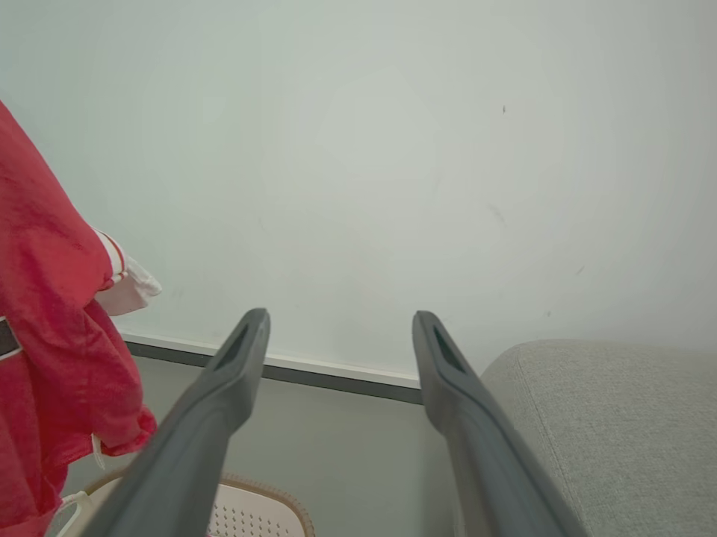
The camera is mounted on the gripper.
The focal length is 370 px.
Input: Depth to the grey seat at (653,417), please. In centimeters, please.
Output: The estimated depth of the grey seat at (653,417) from the camera is 30.4 centimeters.
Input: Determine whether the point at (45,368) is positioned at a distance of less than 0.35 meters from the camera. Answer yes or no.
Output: Yes
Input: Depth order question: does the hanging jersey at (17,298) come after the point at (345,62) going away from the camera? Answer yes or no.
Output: No
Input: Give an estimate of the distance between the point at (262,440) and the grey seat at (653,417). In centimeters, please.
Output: The distance separating the point at (262,440) and the grey seat at (653,417) is roughly 61.7 centimeters.
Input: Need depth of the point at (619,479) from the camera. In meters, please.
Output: Along the camera's viewing axis, the point at (619,479) is 0.259 meters out.
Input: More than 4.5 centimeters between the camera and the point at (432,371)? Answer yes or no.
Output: Yes
